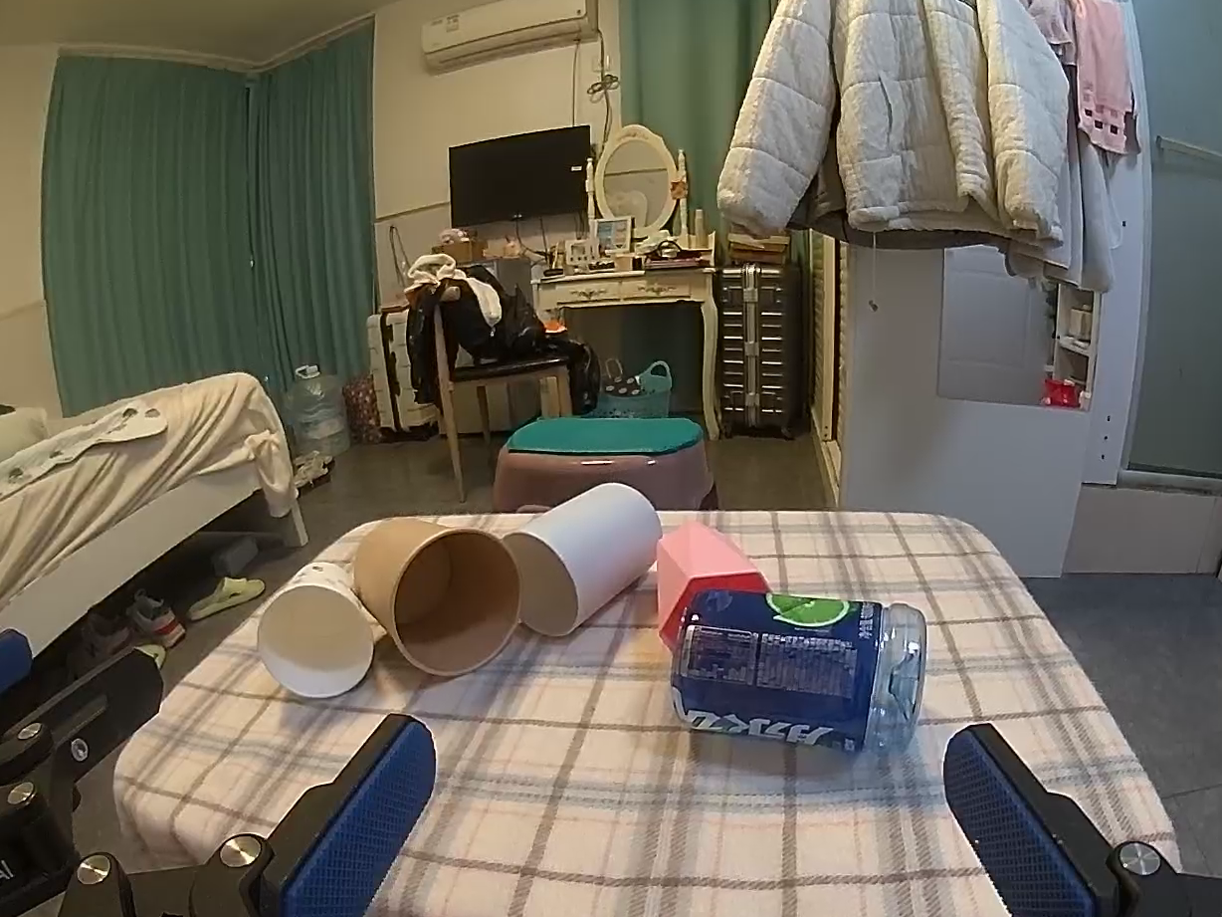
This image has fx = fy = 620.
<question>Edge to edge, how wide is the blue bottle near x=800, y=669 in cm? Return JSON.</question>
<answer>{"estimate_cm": 6.5}</answer>
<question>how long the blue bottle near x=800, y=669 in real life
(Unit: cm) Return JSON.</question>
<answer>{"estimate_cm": 10.5}</answer>
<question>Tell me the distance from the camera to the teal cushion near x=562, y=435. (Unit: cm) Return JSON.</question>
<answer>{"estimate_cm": 94.0}</answer>
